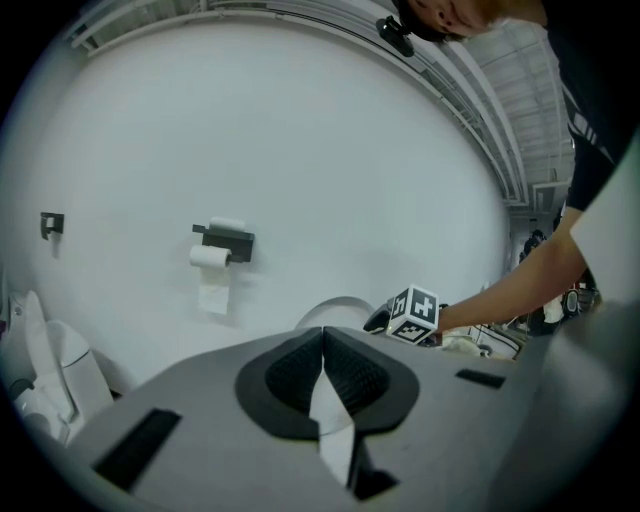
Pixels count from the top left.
**Question:** Length of the straight line joining pixel (437, 303) and pixel (317, 178), in inches? Just the number.
**Answer:** 20.6

**Question:** Find the depth of pixel (242, 128). In inches, please. Just the number.
**Answer:** 16.4

**Question:** From where this photo was taken, how far away is pixel (310, 134), in inches? Just the number.
**Answer:** 19.5

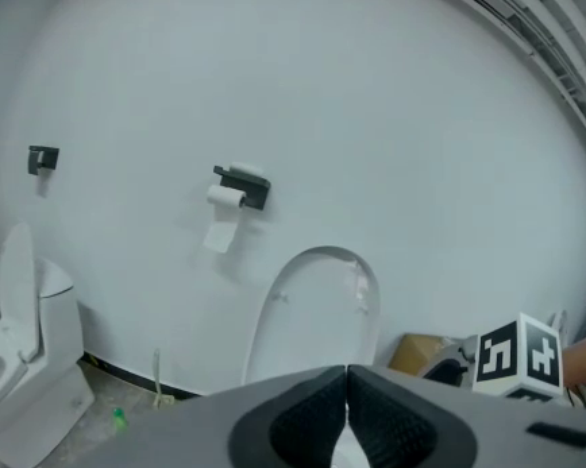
**Question:** Length of the straight line joining pixel (215, 273) and pixel (188, 118), in inches? Just the number.
**Answer:** 22.8

**Question:** Find the depth of pixel (215, 273). In inches, please. Just the number.
**Answer:** 30.1

**Question:** From where this photo was taken, how far away is pixel (398, 122), in inches? Just the number.
**Answer:** 26.8

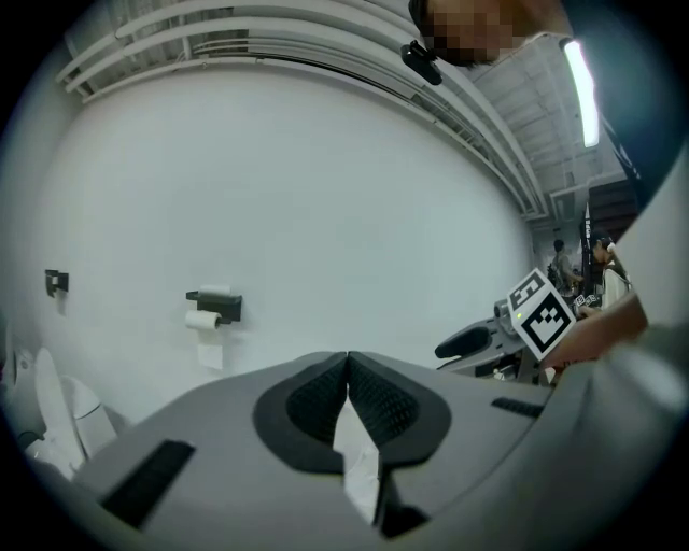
**Question:** Length of the straight line joining pixel (320, 228) and pixel (250, 362), in inches? Just the number.
**Answer:** 23.3

**Question:** Find the depth of pixel (320, 202). In inches, please. Just the number.
**Answer:** 25.3

**Question:** From where this photo was taken, how far away is pixel (387, 178), in inches? Just the number.
**Answer:** 30.4

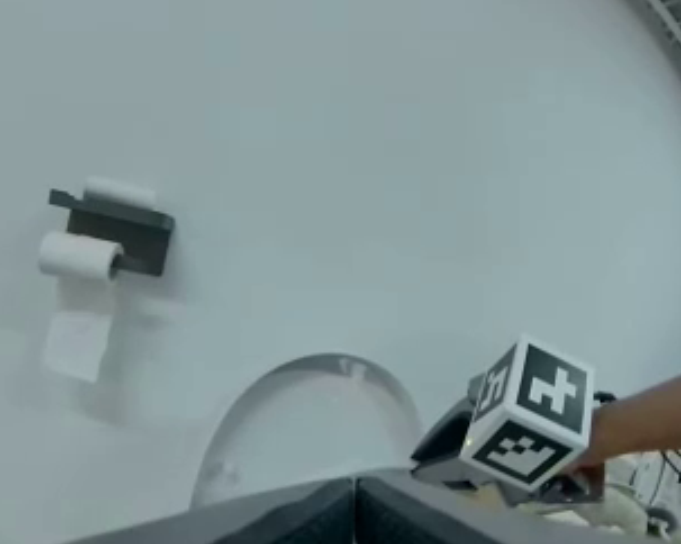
**Question:** Length of the straight line joining pixel (531, 425) and pixel (162, 243), in inches? Just the number.
**Answer:** 21.0

**Question:** Find the depth of pixel (126, 88). In inches, please. Just the number.
**Answer:** 18.9

**Question:** From where this photo was taken, how far away is pixel (162, 243), in inches? Just the number.
**Answer:** 19.9

